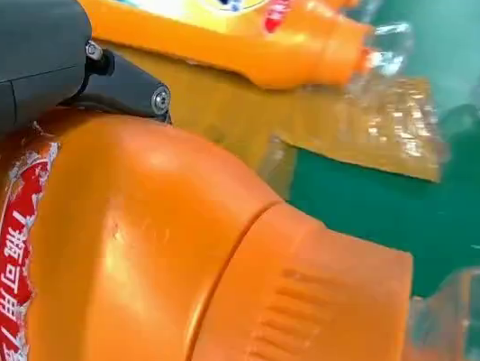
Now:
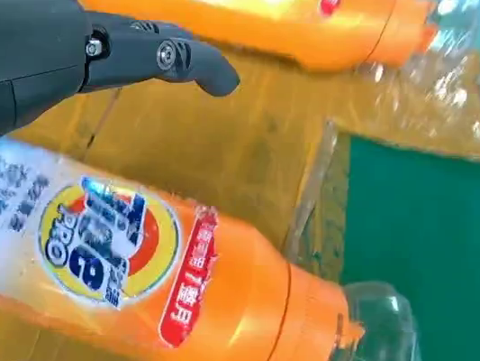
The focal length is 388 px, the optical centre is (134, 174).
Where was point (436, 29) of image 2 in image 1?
[373, 51]
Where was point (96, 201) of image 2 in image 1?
moved
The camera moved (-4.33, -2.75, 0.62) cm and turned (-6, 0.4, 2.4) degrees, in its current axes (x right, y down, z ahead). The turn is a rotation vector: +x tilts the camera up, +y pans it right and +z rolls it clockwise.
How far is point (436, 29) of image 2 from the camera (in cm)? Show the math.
Same point in image 1: (373, 51)
Lens distortion: too large to triangulate
Estimated depth ≈ 26.6 cm
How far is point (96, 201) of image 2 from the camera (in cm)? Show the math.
Same point in image 1: it moved, so can't triangulate
Estimated depth ≈ 18.0 cm
